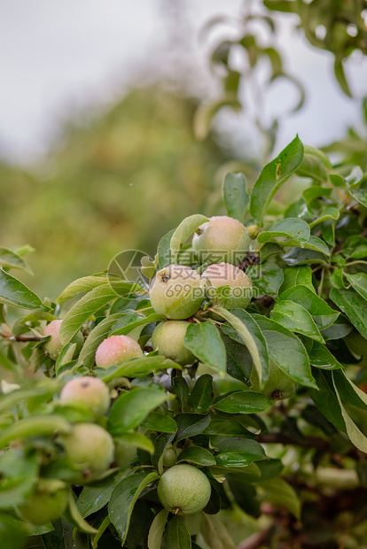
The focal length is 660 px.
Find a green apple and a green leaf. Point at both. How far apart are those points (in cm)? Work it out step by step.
Green apple: at (222, 241), depth ≈ 62.9 cm
Green leaf: at (274, 178), depth ≈ 65.0 cm
Offset across the image ≈ 8.3 cm
Depth offset = 65.0 - 62.9 = 2.1 cm
Straight-line distance = sqrt(offset across the image^2 + depth offset^2) = sqrt(8.3^2 + 2.1^2) = 8.6 cm
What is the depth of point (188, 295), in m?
0.553
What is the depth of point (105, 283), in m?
0.596
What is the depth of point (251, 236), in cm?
66.7
